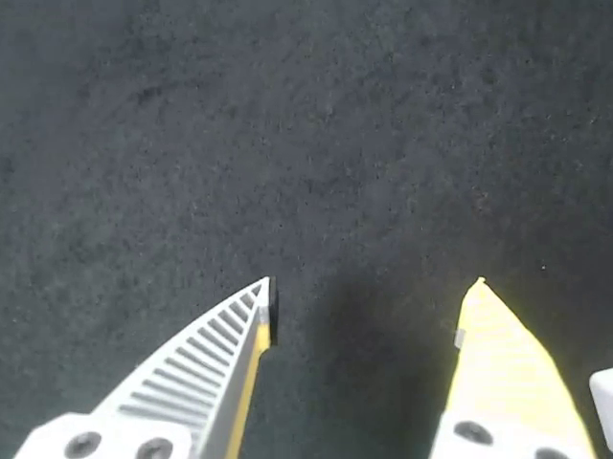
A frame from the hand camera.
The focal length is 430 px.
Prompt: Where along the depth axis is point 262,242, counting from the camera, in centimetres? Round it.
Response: The depth is 16cm.

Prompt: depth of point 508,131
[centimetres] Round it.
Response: It's roughly 16cm from the lens.

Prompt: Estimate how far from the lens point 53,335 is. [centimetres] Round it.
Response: That's 16cm.

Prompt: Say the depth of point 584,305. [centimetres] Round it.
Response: Point 584,305 sits about 16cm away.

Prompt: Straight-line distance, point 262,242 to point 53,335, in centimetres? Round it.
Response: roughly 8cm

